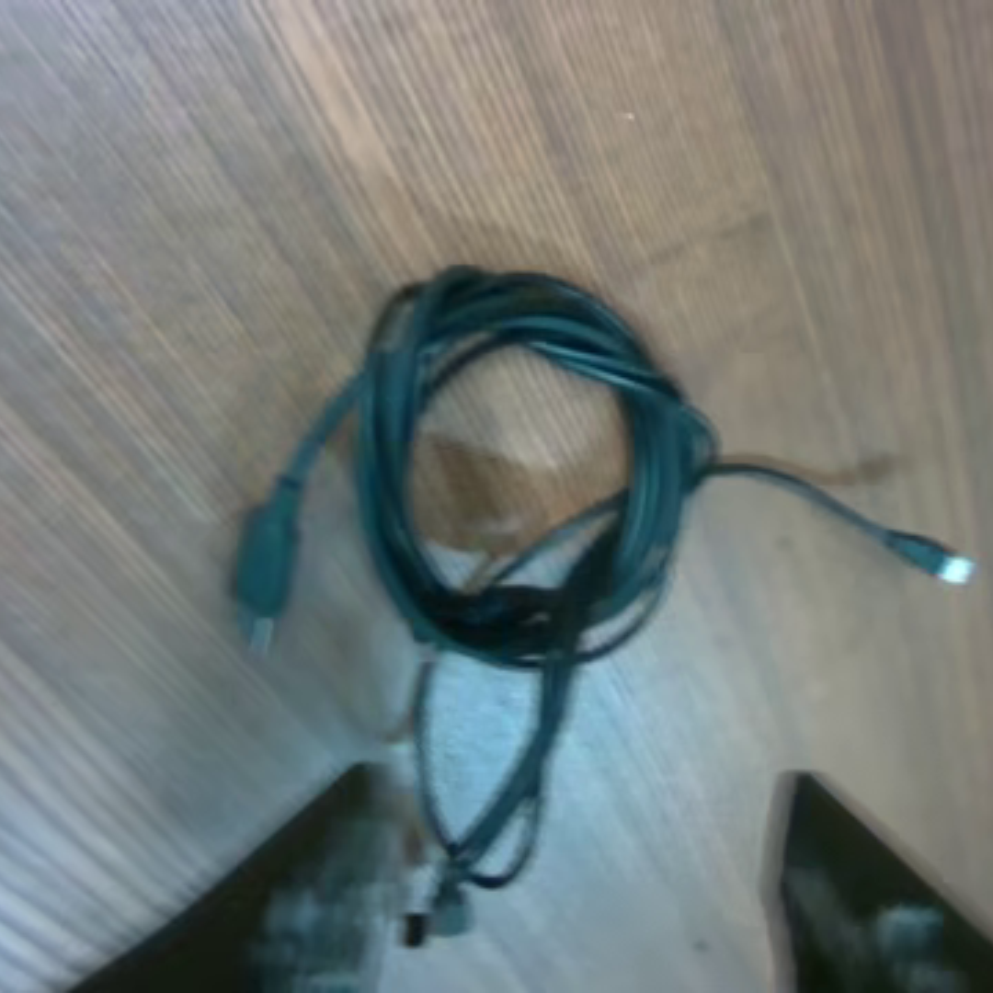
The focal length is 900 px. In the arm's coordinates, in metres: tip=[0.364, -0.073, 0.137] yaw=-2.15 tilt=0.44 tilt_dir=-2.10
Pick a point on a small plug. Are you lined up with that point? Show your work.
Small plug: at (268, 528)
Where the gripper would land: (328, 401)
Offset right in the picture ≈ -0.019 m
Offset up in the picture ≈ -0.030 m
Picture right, in the arm's axes = (cos(yaw), sin(yaw)) = (cos(-2.15), sin(-2.15)) = (-0.547, -0.837)
Picture up, in the arm's axes = (-sin(yaw), cos(yaw)) = (0.837, -0.547)
Move = offset right × picture right + offset up × picture up = -0.019 × (-0.547, -0.837) + (-0.030) × (0.837, -0.547) = (-0.015, 0.032) m
Target = tip + move = (0.364, -0.073) + (-0.015, 0.032) = (0.349, -0.041) m
Distance to move = √((-0.015)² + 0.032²) = 0.035 m
Lined up (within 0.02 m)? 0.035 ≥ 0.02, so no
